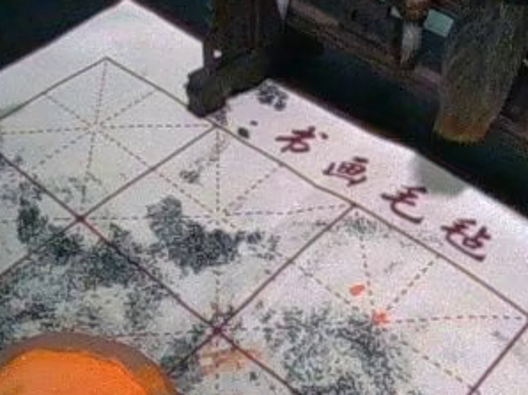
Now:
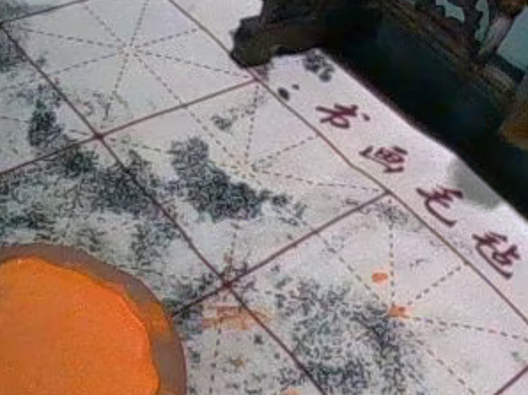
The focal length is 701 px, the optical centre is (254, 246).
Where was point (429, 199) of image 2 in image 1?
[395, 201]
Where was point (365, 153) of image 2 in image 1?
[328, 171]
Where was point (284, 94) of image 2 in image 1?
[244, 133]
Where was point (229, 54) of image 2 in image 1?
[186, 107]
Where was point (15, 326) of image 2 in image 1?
out of view
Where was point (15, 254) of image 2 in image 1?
[21, 349]
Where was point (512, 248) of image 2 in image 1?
[482, 230]
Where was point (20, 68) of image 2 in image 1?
[0, 171]
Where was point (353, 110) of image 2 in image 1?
[311, 132]
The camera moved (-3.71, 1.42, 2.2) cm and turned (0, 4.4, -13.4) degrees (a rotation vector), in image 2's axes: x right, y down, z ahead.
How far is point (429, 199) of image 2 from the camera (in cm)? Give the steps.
Same point in image 1: (395, 201)
Lens distortion: small
Corrected for the turn = (395, 201) rotated by (0, -4.4, 13.4) degrees = (347, 229)
Disparity in x = 347 - 429 = -82 px
Pixels from centre = 347 - 254 = 93 px
Depth = (focal length · move right - pixels from centre · move ahead) / disparity = (701 · (-3.71) - 93 · 2.2) / (-82) = (-2600.71 - 204.6) / (-82) = -2805.31 / (-82) = 34.2 cm
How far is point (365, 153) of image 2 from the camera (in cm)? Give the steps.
Same point in image 1: (328, 171)
Lens distortion: small
Corrected for the turn = (328, 171) rotated by (0, -4.4, 13.4) degrees = (290, 184)
Disparity in x = 290 - 365 = -75 px
Pixels from centre = 290 - 254 = 36 px
Depth = (focal length · move right - pixels from centre · move ahead) / disparity = (701 · (-3.71) - 36 · 2.2) / (-75) = (-2600.71 - 79.2) / (-75) = -2679.91 / (-75) = 35.7 cm
